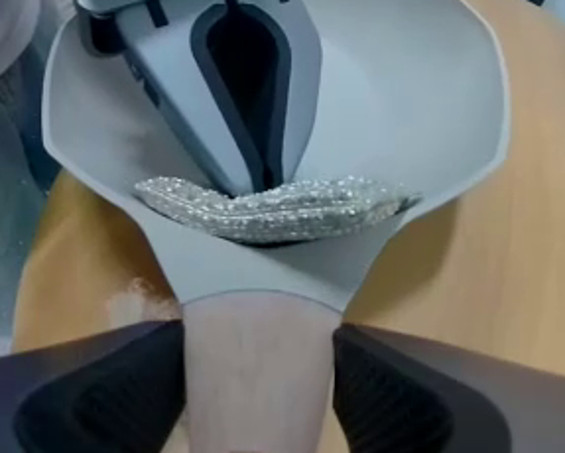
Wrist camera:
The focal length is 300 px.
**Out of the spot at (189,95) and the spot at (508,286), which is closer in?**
the spot at (189,95)

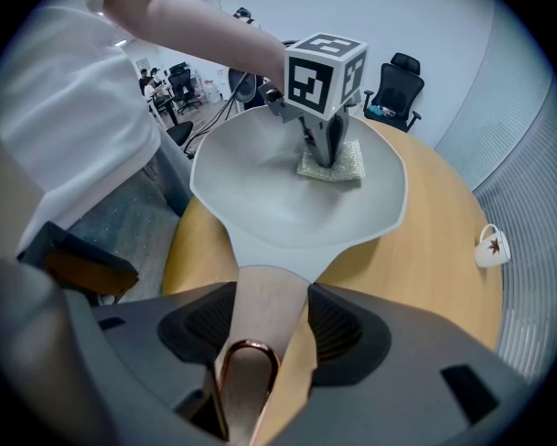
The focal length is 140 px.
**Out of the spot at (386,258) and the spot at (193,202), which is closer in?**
the spot at (386,258)

